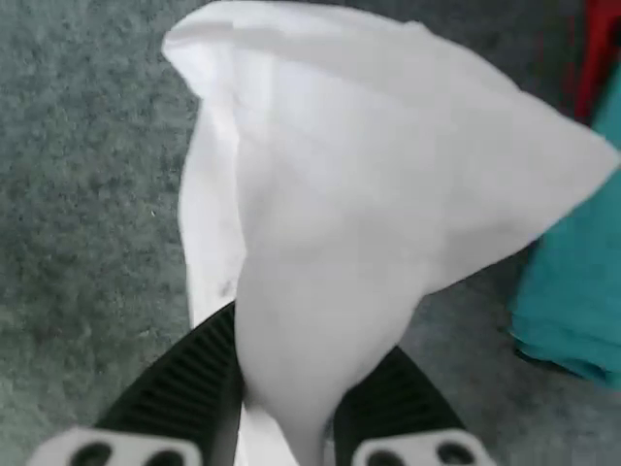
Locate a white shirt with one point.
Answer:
[369,215]

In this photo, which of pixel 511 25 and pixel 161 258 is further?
pixel 161 258

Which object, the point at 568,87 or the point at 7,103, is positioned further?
the point at 7,103

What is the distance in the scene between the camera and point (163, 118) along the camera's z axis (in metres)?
0.208

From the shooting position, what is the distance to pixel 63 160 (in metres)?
0.217

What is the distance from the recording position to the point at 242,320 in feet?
0.404

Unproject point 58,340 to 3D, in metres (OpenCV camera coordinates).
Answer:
(-0.147, 0.060, 0.247)

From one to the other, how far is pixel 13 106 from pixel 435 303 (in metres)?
0.230

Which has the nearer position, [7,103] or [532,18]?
[532,18]

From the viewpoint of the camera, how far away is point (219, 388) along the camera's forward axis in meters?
0.097

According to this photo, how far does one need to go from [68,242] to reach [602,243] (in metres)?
0.244

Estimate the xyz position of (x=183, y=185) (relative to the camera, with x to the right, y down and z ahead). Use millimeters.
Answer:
(-63, -22, 203)

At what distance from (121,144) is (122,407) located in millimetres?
160

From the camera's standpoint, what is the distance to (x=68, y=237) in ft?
0.751

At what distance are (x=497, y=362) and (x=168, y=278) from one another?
179mm

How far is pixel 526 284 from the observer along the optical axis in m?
0.170

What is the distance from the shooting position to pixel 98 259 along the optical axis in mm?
231

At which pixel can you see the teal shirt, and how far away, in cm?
[572, 302], 16.1 cm

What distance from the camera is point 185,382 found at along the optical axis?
0.096m
